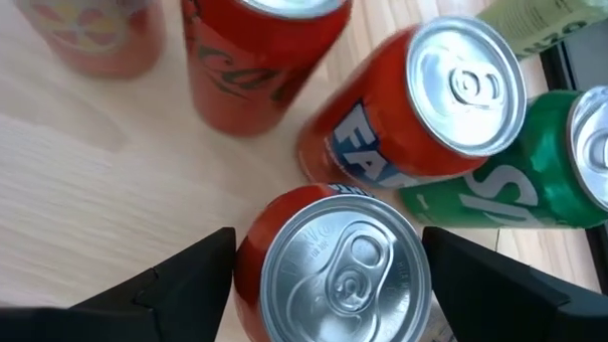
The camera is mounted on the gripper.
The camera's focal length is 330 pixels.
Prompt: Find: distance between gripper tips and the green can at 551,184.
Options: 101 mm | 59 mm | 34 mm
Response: 101 mm

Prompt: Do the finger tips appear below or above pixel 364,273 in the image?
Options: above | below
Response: above

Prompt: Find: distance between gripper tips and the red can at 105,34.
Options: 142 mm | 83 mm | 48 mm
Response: 142 mm

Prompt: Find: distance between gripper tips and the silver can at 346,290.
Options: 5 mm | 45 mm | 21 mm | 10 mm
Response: 21 mm

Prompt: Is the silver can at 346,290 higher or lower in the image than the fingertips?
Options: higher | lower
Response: lower

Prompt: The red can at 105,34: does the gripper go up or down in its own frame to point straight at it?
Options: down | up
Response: up

